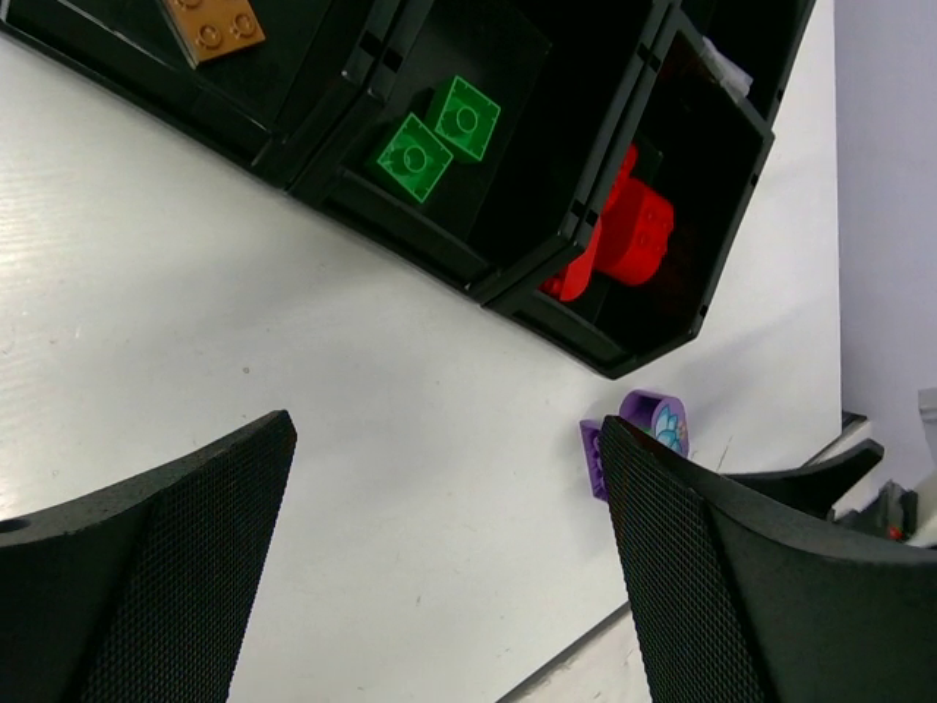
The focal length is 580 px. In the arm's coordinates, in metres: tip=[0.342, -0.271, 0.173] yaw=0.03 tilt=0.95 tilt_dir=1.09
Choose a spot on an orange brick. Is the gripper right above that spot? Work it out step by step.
Orange brick: at (213, 22)
Going straight down, the gripper lands at: (272, 365)
Error right in the picture ≈ -0.028 m
Error up in the picture ≈ 0.150 m
Picture right, in the arm's axes = (cos(yaw), sin(yaw)) = (cos(0.03), sin(0.03)) = (1.000, 0.030)
Picture up, in the arm's axes = (-sin(yaw), cos(yaw)) = (-0.030, 1.000)
Move = error right * picture right + error up * picture up = -0.028 * (1.000, 0.030) + 0.150 * (-0.030, 1.000) = (-0.033, 0.149) m
Target = tip + move = (0.342, -0.271) + (-0.033, 0.149) = (0.309, -0.122) m
Length of the move = sqrt((-0.033)^2 + 0.149^2) = 0.153 m
Lined up (within 0.02 m)? 0.153 >= 0.02, so no
